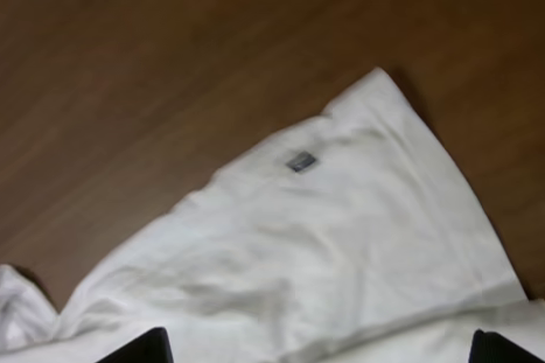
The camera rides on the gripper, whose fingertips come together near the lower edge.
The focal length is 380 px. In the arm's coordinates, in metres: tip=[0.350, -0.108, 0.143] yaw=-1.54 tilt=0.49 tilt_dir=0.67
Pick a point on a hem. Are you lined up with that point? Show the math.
Hem: at (454, 194)
Going straight down, the gripper lands at: (404, 254)
Gap right in the picture: about 0.030 m
Gap up in the picture: about 0.039 m
Picture right, in the arm's axes = (cos(yaw), sin(yaw)) = (cos(-1.54), sin(-1.54)) = (0.031, -1.000)
Picture up, in the arm's axes = (-sin(yaw), cos(yaw)) = (1.000, 0.031)
Move = gap right * picture right + gap up * picture up = 0.030 * (0.031, -1.000) + 0.039 * (1.000, 0.031) = (0.040, -0.029) m
New position = tip + move = (0.350, -0.108) + (0.040, -0.029) = (0.390, -0.137) m
Length of the move = sqrt(0.040^2 + (-0.029)^2) = 0.049 m
Lined up (within 0.02 m)? 0.049 >= 0.02, so no
